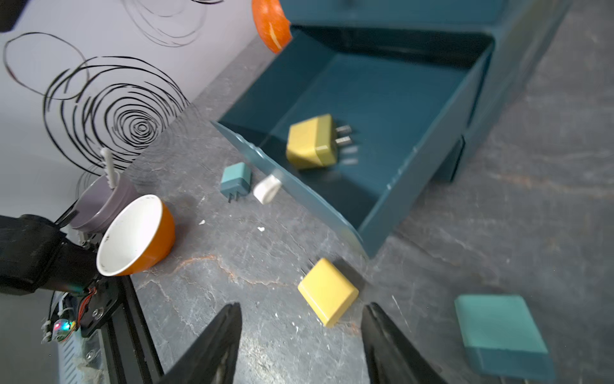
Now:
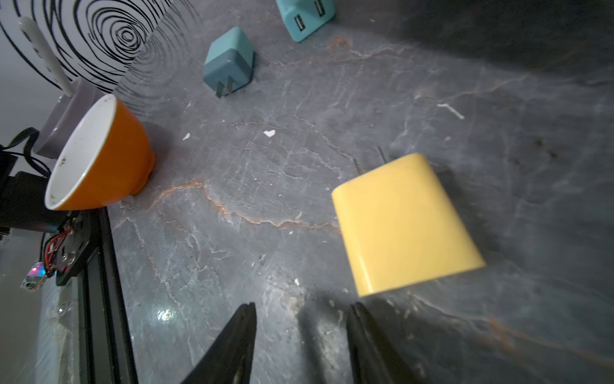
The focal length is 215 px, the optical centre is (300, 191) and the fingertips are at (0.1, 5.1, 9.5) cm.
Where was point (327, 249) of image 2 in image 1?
[291, 297]
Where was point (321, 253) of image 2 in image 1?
[289, 299]
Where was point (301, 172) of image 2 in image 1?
[279, 254]
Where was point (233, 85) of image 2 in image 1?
[239, 195]
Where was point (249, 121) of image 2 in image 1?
[248, 219]
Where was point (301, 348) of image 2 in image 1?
[278, 348]
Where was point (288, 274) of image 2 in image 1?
[272, 311]
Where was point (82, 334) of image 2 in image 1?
[113, 372]
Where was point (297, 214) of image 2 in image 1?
[276, 278]
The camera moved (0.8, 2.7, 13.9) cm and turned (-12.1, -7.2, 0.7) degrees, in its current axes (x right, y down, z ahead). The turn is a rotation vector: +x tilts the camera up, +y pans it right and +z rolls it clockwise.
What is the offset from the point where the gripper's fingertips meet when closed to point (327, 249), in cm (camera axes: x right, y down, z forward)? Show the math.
Match in image 1: (291, 297)
Lens distortion: small
Corrected for the turn = (291, 297) rotated by (12.1, 7.2, -0.7) degrees = (319, 245)
Disparity in x = 319 - 327 = -8 px, too small to triangulate
Depth by eye ≈ 11.5 cm
Right of the camera ≈ 1.4 cm
Down from the camera ≈ 2.9 cm
From the fingertips = (right, down, depth) - fingertips = (1.4, 2.9, 11.5) - (0.1, 5.1, 9.5) = (1.3, -2.2, 2.0) cm
Would closing now pinch that exact spot? no
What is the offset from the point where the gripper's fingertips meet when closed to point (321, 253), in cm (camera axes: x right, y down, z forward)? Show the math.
Match in image 1: (289, 299)
Lens distortion: small
Corrected for the turn = (289, 299) rotated by (12.1, 7.2, -0.7) degrees = (317, 247)
Disparity in y = 247 - 253 = -6 px, too small to triangulate
Depth by eye ≈ 11.6 cm
Right of the camera ≈ 1.2 cm
Down from the camera ≈ 3.2 cm
From the fingertips = (right, down, depth) - fingertips = (1.2, 3.2, 11.6) - (0.1, 5.1, 9.5) = (1.1, -1.9, 2.1) cm
Would closing now pinch that exact spot? no
